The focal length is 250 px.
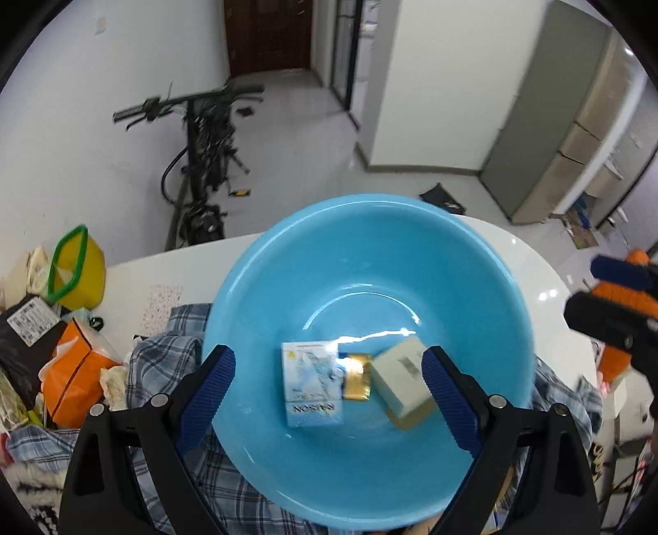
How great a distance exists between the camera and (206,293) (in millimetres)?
338

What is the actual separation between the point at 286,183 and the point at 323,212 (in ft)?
4.654

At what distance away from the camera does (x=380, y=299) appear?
31.3 cm

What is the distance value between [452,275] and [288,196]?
1333 mm

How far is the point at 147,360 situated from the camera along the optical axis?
20.1cm

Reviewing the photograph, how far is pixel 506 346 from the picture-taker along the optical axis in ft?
0.677

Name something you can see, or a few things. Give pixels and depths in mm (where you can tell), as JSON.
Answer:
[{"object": "white-and-blue pack", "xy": [312, 382], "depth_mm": 235}, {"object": "orange box", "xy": [74, 370]}, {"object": "blue basin", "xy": [411, 230], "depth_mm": 244}, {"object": "blue plaid cloth", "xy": [164, 358], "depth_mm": 216}, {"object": "green handle", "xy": [77, 266]}, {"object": "gold packet", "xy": [357, 378], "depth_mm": 261}]

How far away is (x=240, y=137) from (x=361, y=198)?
6.741 feet

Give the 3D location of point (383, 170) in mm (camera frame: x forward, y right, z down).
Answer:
(1606, 378, -736)

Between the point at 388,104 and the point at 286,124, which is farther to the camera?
the point at 286,124

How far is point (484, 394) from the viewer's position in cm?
7.1

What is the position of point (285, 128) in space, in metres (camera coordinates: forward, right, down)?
(1.869, -0.368, -1.278)

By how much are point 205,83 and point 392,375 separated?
2.801 m

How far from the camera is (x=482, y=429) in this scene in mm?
59

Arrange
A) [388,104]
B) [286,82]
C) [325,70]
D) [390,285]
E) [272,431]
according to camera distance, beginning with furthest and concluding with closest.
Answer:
1. [286,82]
2. [325,70]
3. [388,104]
4. [390,285]
5. [272,431]

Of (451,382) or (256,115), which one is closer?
(451,382)

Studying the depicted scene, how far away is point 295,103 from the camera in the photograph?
85.11 inches

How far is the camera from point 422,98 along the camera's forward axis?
1.106 meters
